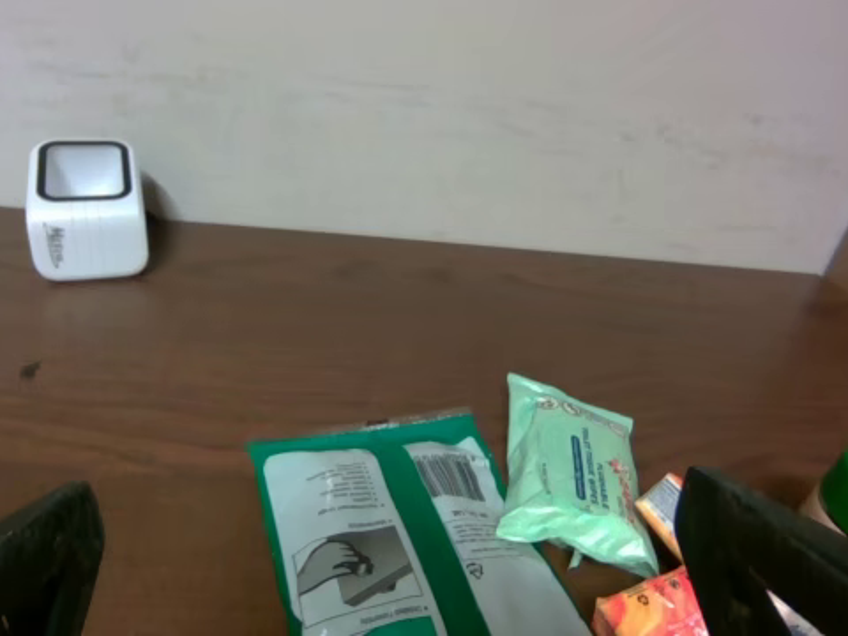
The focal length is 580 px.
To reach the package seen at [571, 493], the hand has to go right.
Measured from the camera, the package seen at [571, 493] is 0.28 m away.
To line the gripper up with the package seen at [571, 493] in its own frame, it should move 0.09 m to the right and 0.12 m down.
